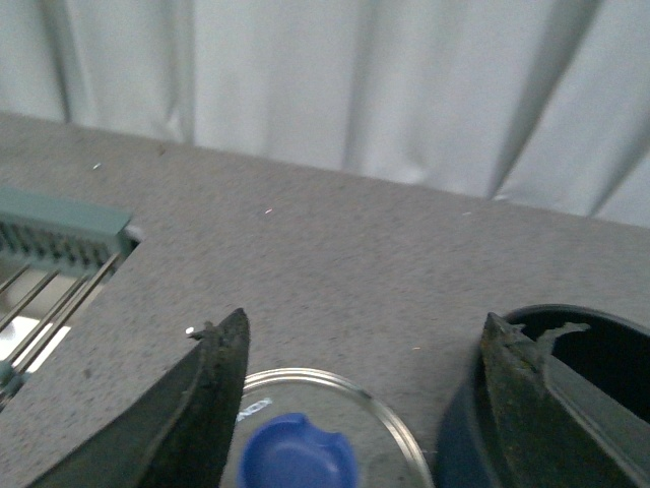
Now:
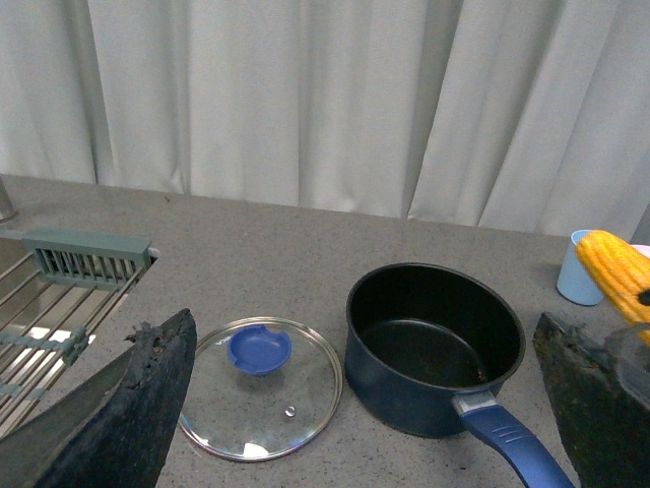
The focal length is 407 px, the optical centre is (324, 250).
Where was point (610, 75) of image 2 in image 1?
out of view
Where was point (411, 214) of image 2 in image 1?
[502, 193]
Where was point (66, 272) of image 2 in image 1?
[13, 250]
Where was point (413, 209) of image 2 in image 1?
[507, 188]
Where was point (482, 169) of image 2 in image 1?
[625, 136]
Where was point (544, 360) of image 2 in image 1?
on the gripper
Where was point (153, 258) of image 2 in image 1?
[134, 243]
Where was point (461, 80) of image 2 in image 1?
out of view
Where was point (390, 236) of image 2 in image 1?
[475, 226]
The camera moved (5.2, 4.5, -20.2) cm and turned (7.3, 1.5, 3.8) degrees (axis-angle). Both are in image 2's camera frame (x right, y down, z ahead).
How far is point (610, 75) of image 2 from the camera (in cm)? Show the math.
Same point in image 1: out of view, so can't triangulate
Estimated depth ≈ 56.8 cm
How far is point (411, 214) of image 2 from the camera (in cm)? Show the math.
Same point in image 1: (502, 193)
Lens distortion: small
Without the rotation = (502, 193) rotated by (-7.3, -1.5, -3.8) degrees = (485, 234)
Disparity in x = 485 − 411 = 74 px
Pixels from centre = 485 − 324 = 161 px
Depth = (focal length × move right − pixels from centre × move ahead) ÷ disparity = (407 × 5.2 − 161 × (-20.2)) ÷ 74 = (2116.4 − (-3252.2)) ÷ 74 = 5368.6 ÷ 74 = 72.5 cm
